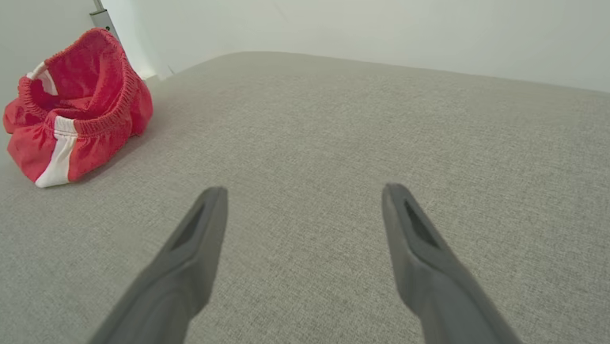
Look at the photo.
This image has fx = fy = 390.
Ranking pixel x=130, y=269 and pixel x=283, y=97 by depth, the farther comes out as pixel x=283, y=97.
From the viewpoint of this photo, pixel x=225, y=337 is 0.203 m away.
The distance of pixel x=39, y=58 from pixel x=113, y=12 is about 0.220 m.
